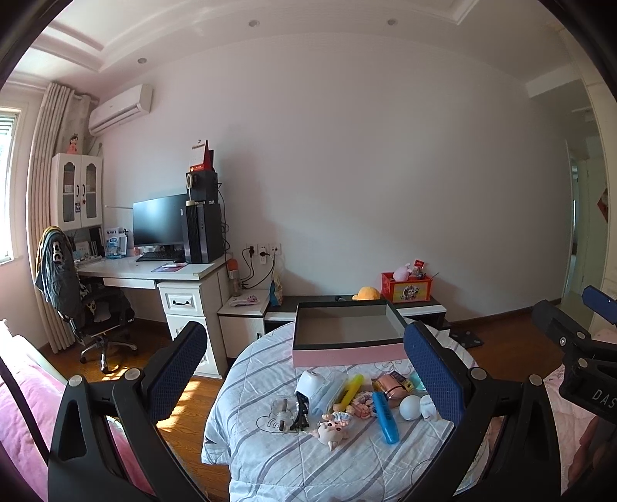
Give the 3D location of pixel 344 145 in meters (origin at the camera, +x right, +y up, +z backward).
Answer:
(0.291, 0.767, -1.533)

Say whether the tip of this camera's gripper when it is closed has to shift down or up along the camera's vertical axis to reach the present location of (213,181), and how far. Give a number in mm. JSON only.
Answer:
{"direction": "up", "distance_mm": 516}

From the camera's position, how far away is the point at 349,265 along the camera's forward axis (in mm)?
1676

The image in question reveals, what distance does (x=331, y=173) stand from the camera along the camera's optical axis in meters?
1.573

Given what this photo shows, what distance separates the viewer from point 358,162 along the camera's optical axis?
1.551m

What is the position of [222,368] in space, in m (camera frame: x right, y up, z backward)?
(-0.529, -0.747, -1.366)

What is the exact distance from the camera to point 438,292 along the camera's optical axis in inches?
66.43

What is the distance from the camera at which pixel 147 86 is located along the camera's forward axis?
1388 millimetres

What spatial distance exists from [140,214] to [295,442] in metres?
1.862

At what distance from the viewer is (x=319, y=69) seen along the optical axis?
1423 mm

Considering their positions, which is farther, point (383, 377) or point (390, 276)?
point (390, 276)

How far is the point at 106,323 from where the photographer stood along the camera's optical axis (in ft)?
4.034

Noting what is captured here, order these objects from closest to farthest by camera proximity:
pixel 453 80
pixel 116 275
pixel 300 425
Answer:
pixel 300 425
pixel 116 275
pixel 453 80

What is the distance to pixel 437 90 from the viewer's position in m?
1.389

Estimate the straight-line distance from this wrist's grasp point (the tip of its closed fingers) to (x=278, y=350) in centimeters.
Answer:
46.1

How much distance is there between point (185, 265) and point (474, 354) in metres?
2.135

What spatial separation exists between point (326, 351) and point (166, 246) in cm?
164.1

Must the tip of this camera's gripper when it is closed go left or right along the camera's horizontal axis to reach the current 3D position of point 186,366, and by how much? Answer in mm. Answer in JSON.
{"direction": "left", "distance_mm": 51}

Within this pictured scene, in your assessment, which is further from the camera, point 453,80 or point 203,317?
point 453,80

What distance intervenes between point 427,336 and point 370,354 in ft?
1.412

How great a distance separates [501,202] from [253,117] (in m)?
2.185

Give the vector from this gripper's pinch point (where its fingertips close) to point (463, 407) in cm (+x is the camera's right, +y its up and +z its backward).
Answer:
(5.5, -1.8, 7.6)

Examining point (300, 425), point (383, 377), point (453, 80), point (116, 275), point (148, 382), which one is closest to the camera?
point (148, 382)

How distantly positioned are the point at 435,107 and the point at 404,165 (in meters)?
0.636

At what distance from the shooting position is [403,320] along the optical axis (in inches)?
22.30

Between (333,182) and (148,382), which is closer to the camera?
(148,382)

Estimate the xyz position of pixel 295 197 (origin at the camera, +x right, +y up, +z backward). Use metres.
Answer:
(-0.052, 0.393, -1.611)
